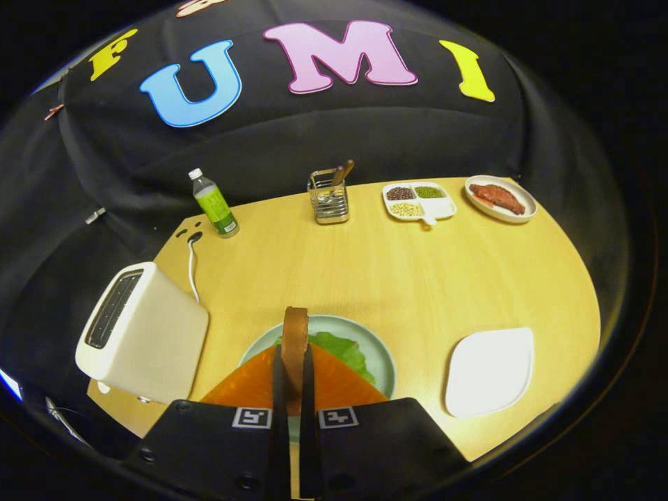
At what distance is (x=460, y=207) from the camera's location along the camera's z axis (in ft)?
1.514

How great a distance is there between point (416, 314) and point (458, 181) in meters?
0.467

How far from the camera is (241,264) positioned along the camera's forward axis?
17.74 inches

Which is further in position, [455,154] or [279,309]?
[455,154]

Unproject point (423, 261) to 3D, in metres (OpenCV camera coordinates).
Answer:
(0.155, 0.020, 0.374)

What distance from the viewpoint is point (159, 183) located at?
2.062 ft

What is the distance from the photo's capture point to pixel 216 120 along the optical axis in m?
0.488

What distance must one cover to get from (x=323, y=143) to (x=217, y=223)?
0.378 meters

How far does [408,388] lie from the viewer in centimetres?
22.3

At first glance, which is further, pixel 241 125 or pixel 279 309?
pixel 241 125

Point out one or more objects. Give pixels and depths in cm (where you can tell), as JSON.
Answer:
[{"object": "pale green plate", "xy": [381, 362], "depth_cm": 25.3}, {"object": "white toaster", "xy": [145, 334], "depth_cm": 18.7}, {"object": "wooden table", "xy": [401, 278], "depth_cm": 35.6}, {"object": "green-labelled bottle", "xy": [213, 205], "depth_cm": 49.3}, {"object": "wire utensil holder", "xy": [330, 199]}]

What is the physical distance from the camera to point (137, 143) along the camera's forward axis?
0.487 metres

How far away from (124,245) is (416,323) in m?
1.217

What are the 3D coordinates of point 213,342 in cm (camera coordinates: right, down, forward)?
(-19.3, 17.6, 31.0)

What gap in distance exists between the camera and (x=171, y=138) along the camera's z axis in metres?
0.506

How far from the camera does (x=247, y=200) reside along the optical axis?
705 mm

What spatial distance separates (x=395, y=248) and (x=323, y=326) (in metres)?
0.208

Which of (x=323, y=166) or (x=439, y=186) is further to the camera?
(x=323, y=166)
